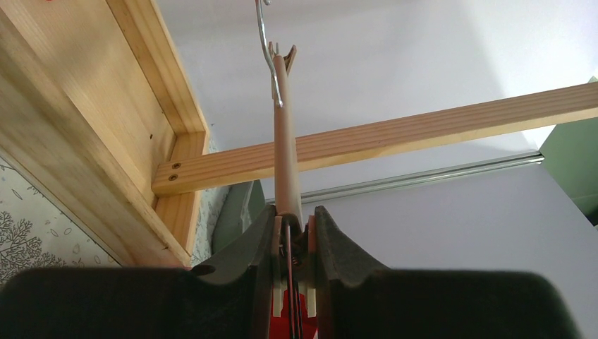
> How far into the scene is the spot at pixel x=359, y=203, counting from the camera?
948 millimeters
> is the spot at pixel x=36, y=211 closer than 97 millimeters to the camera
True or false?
false
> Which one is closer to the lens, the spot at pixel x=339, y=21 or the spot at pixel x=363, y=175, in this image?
the spot at pixel x=339, y=21
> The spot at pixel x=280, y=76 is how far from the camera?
202 millimeters
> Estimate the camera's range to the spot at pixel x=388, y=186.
961 millimeters
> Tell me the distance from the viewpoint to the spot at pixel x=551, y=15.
567 millimeters
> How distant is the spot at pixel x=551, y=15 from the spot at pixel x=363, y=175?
555 millimeters
